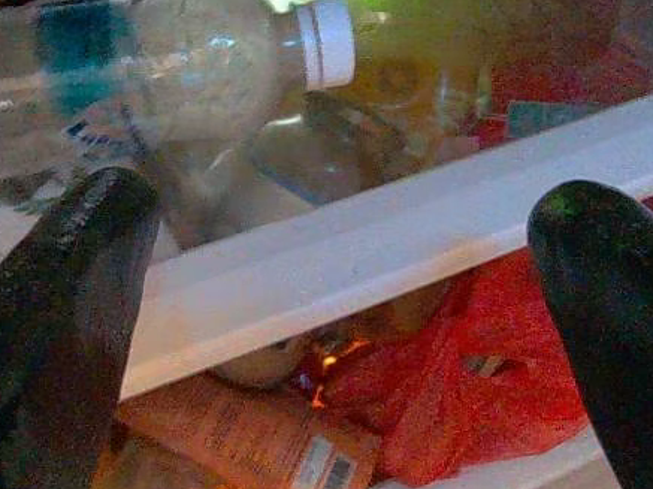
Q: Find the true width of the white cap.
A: 1.5 cm
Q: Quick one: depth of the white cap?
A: 17.5 cm
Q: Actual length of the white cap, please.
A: 2.4 cm
